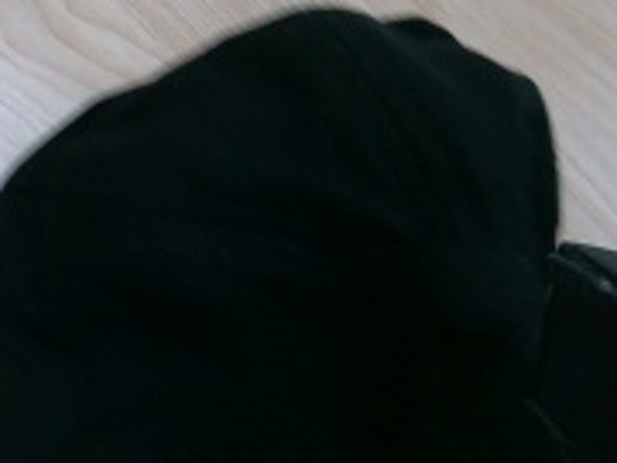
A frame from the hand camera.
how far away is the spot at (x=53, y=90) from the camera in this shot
Around 23.0 cm.

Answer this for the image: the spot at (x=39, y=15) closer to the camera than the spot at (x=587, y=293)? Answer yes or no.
No.

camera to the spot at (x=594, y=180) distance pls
Around 29.0 cm.

